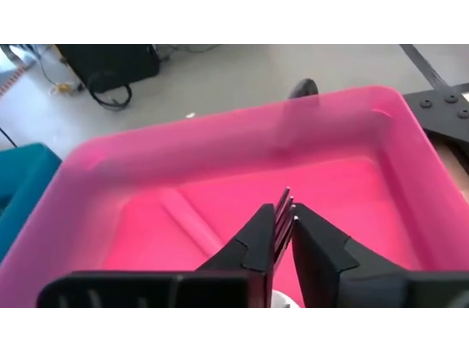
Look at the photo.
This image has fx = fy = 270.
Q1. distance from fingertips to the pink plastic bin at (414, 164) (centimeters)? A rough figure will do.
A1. 11 centimetres

